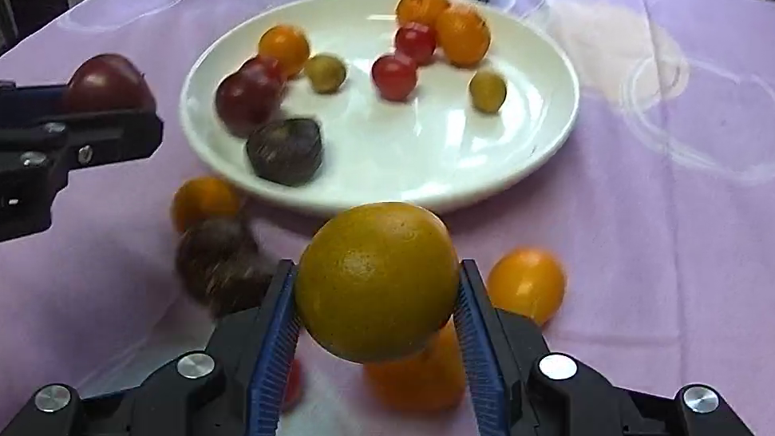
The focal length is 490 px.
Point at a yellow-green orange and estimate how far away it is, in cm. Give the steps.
Position in the image: (376, 281)
Opposite edges: (295, 283), (458, 283)
Size in pixels = 458 - 295 = 163 px
Actual size: about 3.7 cm
Distance from the camera = focal length * actual size / size in pixels = 490 * 3.7 / 163 = 11.1 cm
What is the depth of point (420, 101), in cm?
32.9
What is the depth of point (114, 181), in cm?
28.5
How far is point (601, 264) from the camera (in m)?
0.225
